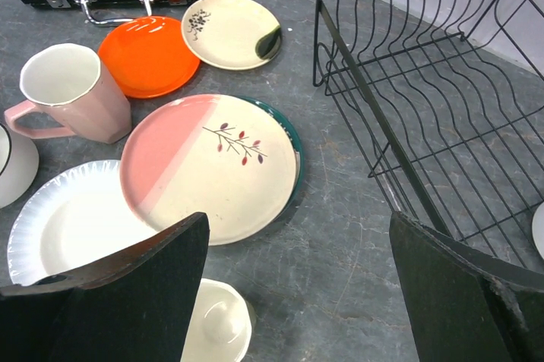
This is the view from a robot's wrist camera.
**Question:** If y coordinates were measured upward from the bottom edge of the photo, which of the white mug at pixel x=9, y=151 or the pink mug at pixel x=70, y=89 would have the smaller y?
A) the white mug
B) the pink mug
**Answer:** A) the white mug

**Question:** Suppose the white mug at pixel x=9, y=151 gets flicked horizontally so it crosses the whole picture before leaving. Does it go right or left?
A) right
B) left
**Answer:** A) right

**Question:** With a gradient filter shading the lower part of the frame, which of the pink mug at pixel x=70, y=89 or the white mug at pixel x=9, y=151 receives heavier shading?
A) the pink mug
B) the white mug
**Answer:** B) the white mug

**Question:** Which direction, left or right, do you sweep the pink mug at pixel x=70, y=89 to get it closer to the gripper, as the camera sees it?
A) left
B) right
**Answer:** B) right

